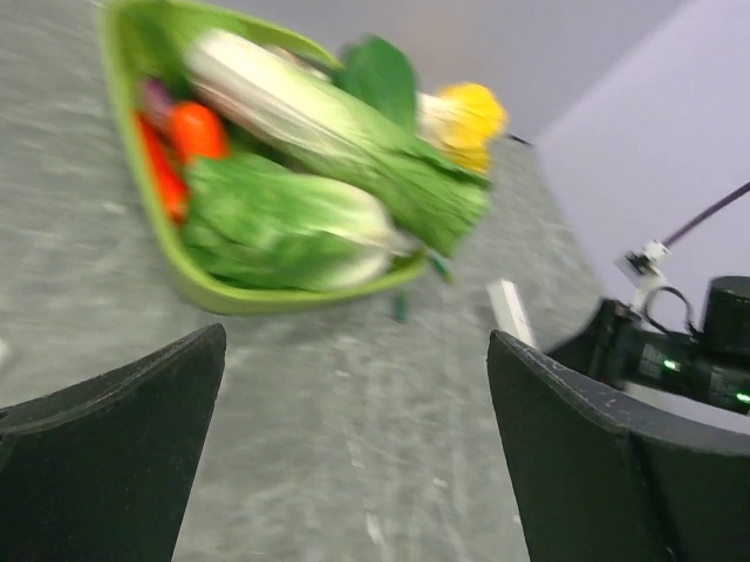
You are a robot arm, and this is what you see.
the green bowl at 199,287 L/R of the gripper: left
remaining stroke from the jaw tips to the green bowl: 12.9 centimeters
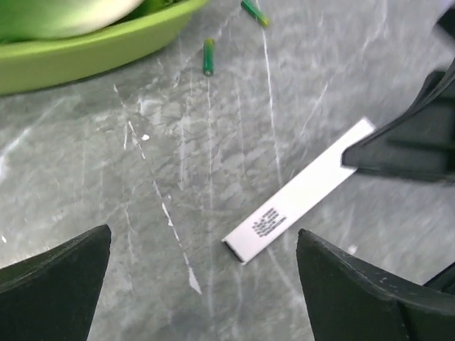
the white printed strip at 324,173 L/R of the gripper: right
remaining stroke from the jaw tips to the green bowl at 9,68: 12.7 centimeters
